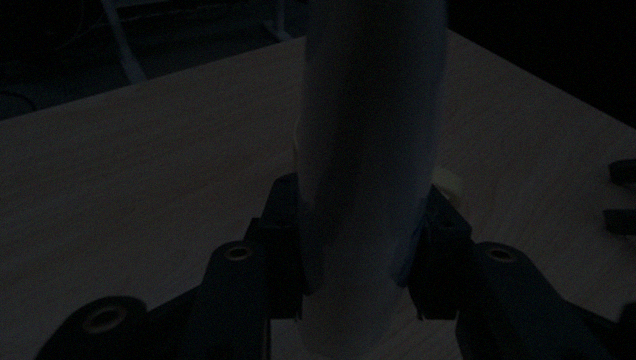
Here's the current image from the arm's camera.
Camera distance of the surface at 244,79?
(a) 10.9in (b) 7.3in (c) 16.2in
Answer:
c
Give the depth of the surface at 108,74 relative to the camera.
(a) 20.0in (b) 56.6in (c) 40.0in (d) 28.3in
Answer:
b
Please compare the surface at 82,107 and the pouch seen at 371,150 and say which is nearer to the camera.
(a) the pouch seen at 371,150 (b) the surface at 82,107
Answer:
a
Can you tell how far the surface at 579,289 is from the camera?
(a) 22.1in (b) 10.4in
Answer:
b
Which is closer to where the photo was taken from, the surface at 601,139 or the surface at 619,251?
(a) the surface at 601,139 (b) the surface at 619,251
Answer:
b
